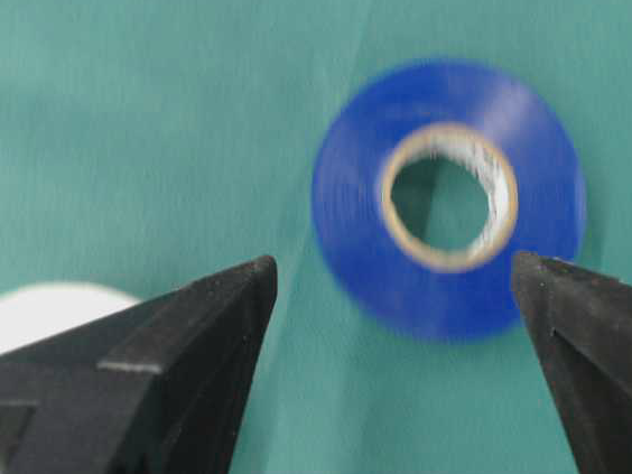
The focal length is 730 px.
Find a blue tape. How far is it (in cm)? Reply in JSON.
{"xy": [549, 203], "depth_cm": 19.8}
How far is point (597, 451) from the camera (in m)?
0.12
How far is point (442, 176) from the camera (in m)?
0.22
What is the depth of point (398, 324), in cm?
19.1
